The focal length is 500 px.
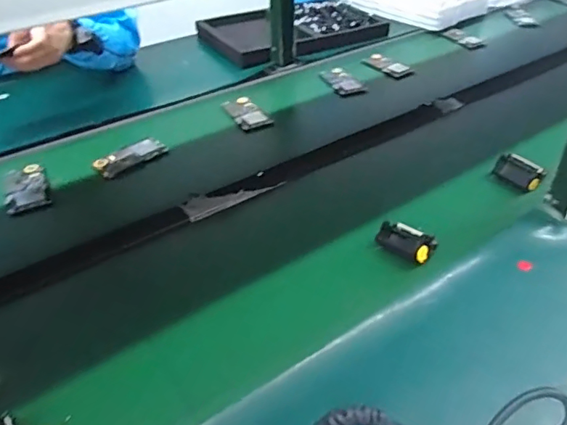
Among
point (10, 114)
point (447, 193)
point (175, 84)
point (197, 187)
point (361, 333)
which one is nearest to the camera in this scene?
point (361, 333)

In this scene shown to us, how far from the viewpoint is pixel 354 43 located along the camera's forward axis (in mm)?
1242

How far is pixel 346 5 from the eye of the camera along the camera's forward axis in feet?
4.541

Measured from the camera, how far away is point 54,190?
32.96 inches

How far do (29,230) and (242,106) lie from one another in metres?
0.454

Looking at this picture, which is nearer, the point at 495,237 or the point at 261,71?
the point at 495,237

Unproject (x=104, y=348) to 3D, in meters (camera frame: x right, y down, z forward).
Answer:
(-0.245, 0.187, 0.696)

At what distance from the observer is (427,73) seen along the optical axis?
1.175 m

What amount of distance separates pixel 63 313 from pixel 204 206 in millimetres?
247

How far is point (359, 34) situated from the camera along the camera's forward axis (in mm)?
1277

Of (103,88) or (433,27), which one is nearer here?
(103,88)

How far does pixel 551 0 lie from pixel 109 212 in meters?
1.541

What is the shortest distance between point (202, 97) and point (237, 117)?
116mm

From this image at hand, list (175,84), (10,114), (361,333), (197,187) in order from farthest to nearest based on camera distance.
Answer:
(175,84)
(10,114)
(197,187)
(361,333)

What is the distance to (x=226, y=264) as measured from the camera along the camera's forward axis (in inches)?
30.65

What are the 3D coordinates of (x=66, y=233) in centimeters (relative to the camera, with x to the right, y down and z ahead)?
(-35.5, 3.5, 83.3)

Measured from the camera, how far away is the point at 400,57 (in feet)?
3.996

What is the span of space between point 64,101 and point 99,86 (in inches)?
3.25

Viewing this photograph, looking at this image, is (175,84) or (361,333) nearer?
(361,333)

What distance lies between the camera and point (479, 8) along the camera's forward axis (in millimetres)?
1410

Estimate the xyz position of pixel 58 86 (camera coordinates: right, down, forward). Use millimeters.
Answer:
(-506, -283, 1147)

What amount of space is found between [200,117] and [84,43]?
0.261 meters

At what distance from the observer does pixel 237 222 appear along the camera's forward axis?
2.611 ft
